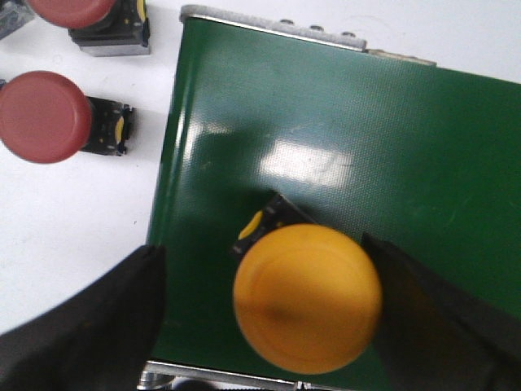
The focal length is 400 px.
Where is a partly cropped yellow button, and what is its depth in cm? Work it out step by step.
Position in the image: (308, 291)
Edge pixels: (307, 224), (307, 373)
Span in the image = 373 - 224 = 149 px
Real span ≈ 4.1 cm
Depth = focal length * real span / span in the image = 400 * 4.1 / 149 = 11.0 cm
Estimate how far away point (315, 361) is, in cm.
11.0
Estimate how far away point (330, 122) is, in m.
0.17
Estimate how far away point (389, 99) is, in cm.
17.5
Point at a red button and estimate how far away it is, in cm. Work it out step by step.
Position in the image: (45, 114)
Edge pixels: (45, 72), (45, 162)
Span in the image = 162 - 72 = 90 px
Real span ≈ 3.6 cm
Depth = focal length * real span / span in the image = 400 * 3.6 / 90 = 16.0 cm
